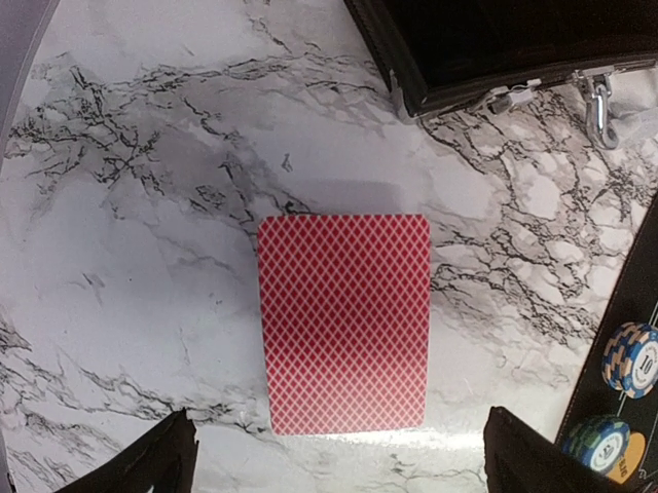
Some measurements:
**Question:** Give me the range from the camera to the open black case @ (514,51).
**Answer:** Close to 11.2 cm.

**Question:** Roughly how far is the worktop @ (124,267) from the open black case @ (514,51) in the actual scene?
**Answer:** Looks like 19.3 cm.

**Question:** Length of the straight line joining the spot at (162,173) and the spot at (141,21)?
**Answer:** My estimate is 8.9 cm.

